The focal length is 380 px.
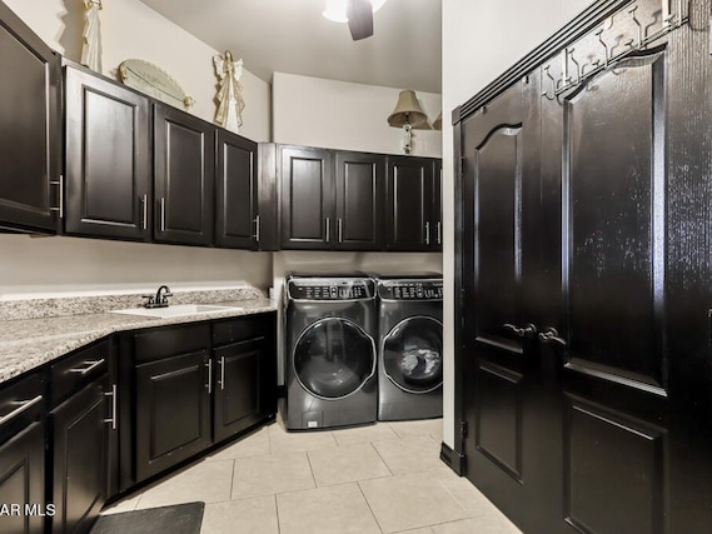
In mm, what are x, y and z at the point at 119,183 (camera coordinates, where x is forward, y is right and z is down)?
(2090, -1280, -454)

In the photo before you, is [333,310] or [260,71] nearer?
[333,310]

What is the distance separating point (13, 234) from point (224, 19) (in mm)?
1936

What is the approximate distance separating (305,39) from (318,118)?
70 cm

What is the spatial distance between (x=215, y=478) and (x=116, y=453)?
0.54 metres

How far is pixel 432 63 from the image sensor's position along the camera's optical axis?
326cm

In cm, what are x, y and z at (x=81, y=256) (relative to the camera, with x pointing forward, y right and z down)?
(236, -167, -6)

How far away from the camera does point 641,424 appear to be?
1.14 m

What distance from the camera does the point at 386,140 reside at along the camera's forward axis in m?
3.71

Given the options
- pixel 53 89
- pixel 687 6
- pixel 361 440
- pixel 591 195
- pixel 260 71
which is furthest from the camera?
pixel 260 71

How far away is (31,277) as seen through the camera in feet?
6.95

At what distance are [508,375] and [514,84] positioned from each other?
4.34 feet

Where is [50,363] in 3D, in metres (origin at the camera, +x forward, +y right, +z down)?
(1.37, -1.08, 0.34)

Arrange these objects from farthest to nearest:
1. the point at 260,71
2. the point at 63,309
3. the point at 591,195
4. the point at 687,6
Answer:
the point at 260,71, the point at 63,309, the point at 591,195, the point at 687,6

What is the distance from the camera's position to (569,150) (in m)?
1.38

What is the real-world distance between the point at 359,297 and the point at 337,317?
0.23 meters

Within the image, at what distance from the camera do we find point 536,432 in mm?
1572

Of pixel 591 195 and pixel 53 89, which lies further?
pixel 53 89

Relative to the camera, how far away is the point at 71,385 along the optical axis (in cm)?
151

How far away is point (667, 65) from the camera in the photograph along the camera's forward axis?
1.05 m

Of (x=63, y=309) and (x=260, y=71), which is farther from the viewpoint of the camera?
(x=260, y=71)

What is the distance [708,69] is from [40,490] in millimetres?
2371

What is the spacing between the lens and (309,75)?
11.4ft
